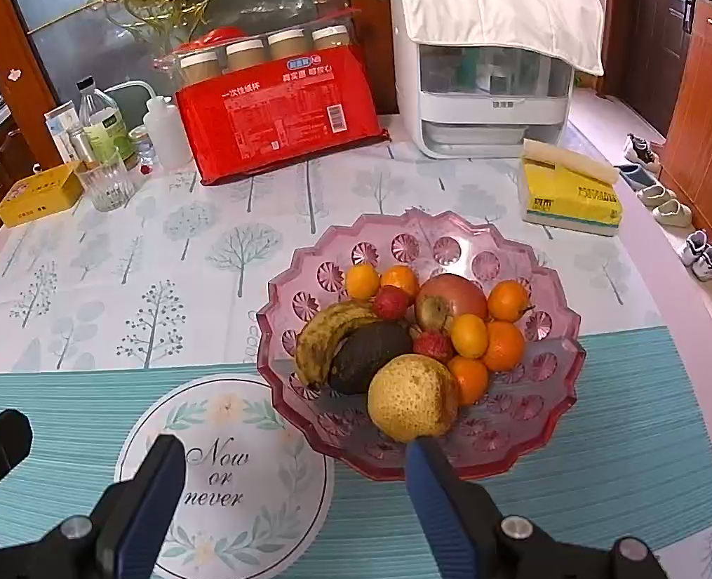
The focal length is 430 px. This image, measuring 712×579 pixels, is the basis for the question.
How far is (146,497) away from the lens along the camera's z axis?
0.271 feet

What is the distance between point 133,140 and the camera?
67.0 centimetres

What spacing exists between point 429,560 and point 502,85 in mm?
574

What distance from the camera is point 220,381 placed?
396 mm

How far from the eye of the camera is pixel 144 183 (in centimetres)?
65.8

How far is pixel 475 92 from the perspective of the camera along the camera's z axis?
538mm

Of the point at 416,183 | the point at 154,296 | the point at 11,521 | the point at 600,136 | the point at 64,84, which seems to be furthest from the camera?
the point at 600,136

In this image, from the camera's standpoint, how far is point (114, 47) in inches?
24.33

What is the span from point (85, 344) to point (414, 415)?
391 mm

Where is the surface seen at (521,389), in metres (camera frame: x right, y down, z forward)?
(0.143, 0.081, 0.339)

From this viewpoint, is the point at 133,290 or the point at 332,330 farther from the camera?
the point at 133,290

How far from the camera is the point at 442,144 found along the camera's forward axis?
0.620 meters

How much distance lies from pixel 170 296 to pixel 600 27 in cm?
68.8

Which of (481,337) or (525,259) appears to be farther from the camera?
(525,259)

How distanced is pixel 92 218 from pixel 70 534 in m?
0.682

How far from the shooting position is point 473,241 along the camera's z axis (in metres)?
0.426

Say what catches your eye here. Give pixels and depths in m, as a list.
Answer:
- yellow box (41, 194): 0.612 m
- yellow tissue pack (571, 194): 0.484 m
- red package (283, 117): 0.586 m
- apple (452, 300): 0.371 m
- white appliance (494, 71): 0.521 m
- dark avocado (367, 356): 0.343 m

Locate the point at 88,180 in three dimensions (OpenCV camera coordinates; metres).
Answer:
(-0.420, -0.187, 0.574)
